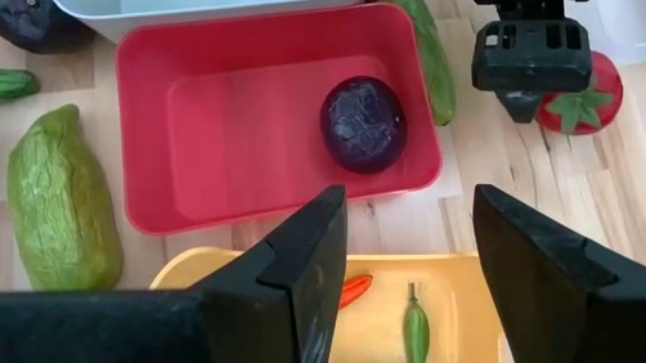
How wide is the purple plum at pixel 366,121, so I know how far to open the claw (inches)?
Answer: roughly 2.1 inches
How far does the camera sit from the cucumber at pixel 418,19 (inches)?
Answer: Estimated at 12.2 inches.
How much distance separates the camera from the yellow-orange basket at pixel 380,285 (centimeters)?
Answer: The camera is 29.6 centimeters from the yellow-orange basket at pixel 380,285.
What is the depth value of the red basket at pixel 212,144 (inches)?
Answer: Approximately 12.1 inches.
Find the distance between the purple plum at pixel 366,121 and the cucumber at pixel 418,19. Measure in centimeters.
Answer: About 9.4 centimeters.
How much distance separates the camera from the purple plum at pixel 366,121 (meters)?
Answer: It's 0.270 meters away.
